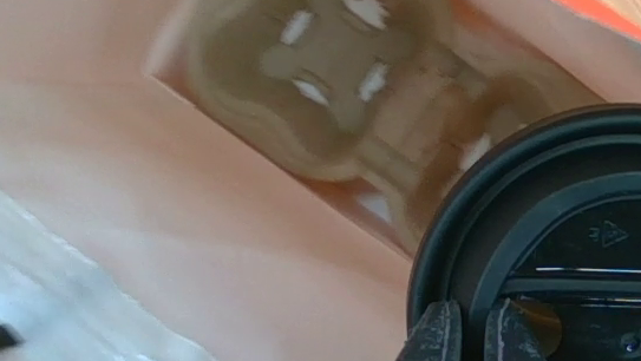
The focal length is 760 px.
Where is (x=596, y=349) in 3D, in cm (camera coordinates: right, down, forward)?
(5.4, 3.3, 14.0)

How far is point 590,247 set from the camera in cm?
13.8

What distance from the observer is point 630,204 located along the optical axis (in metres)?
0.136

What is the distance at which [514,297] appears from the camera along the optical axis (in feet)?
0.463

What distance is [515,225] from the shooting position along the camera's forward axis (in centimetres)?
13.7

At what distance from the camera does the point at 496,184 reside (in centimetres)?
14.6

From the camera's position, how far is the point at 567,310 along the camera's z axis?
140 mm

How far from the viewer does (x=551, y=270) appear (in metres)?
0.140

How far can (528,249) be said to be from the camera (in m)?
0.137

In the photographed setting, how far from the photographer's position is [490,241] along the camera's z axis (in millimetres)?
140

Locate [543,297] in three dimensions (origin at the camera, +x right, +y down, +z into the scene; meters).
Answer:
(0.043, 0.022, 0.140)
